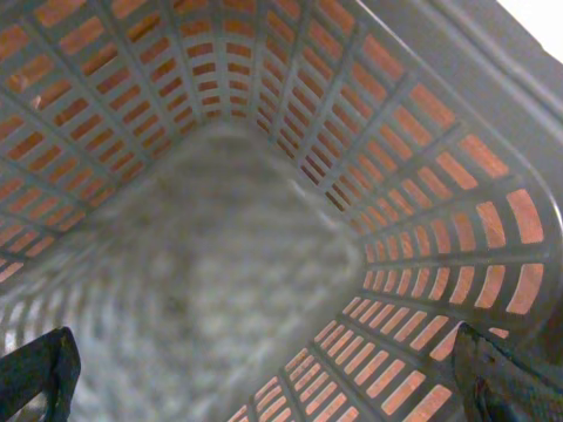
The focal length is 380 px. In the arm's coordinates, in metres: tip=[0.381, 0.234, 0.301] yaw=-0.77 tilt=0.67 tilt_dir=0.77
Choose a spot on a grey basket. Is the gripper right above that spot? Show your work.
Grey basket: pixel (461, 157)
Spot straight below the gripper: (258, 307)
Offset right in the image ≈ 0.102 m
Offset up in the image ≈ 0.082 m
Image right, in the arm's axes = (cos(yaw), sin(yaw)) = (cos(-0.77), sin(-0.77)) = (0.718, -0.696)
Image up, in the arm's axes = (-sin(yaw), cos(yaw)) = (0.696, 0.718)
Move = offset right × image right + offset up × image up = 0.102 × (0.718, -0.696) + 0.082 × (0.696, 0.718) = (0.130, -0.012) m
Goal = tip + move = (0.381, 0.234) + (0.130, -0.012) = (0.511, 0.222) m
Distance to move = √(0.130² + (-0.012)²) = 0.131 m
Lined up (within 0.02 m)? 0.131 ≥ 0.02, so no
